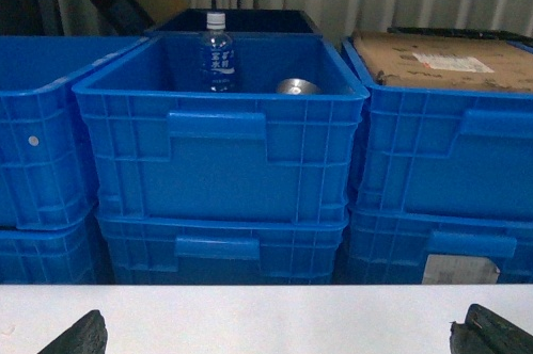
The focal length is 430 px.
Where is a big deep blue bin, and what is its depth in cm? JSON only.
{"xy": [253, 154], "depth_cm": 47.5}
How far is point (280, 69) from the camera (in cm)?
80.9
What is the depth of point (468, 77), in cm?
56.8
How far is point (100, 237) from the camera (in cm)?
56.9
